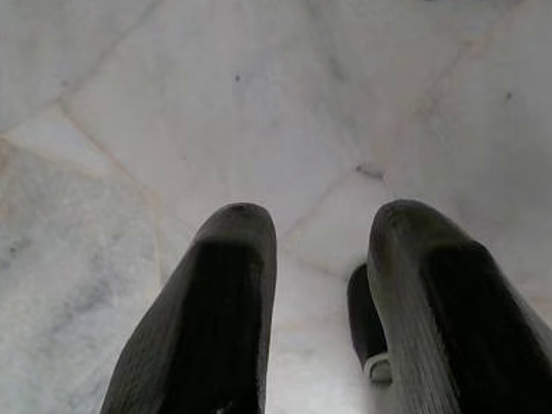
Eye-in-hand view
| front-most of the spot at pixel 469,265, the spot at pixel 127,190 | The spot at pixel 469,265. |
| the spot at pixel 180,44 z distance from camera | 68 cm. |
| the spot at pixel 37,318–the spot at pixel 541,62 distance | 66 cm. |
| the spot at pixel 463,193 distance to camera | 63 cm. |
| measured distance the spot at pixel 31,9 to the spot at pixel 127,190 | 26 cm. |
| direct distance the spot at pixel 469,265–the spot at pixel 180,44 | 66 cm. |
